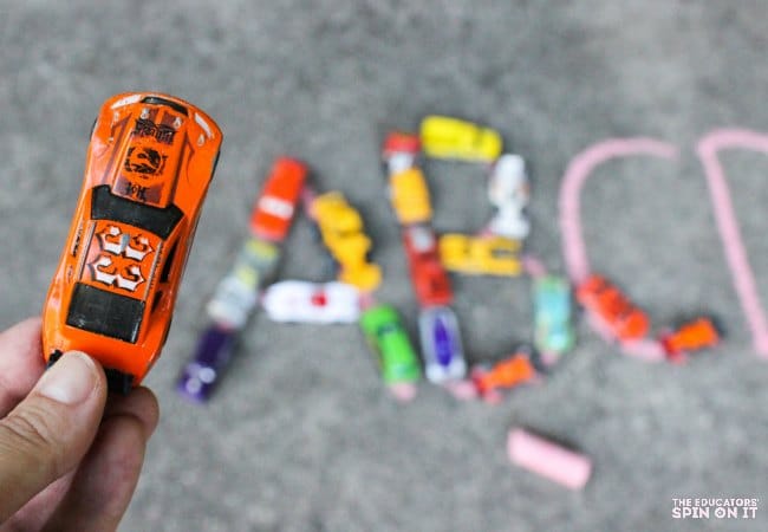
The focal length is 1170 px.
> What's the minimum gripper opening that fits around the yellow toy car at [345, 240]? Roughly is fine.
about 3 cm
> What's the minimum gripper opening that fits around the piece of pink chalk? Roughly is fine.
about 2 cm
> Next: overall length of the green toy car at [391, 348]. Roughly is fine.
about 7 cm
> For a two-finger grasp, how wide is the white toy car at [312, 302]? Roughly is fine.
about 3 cm
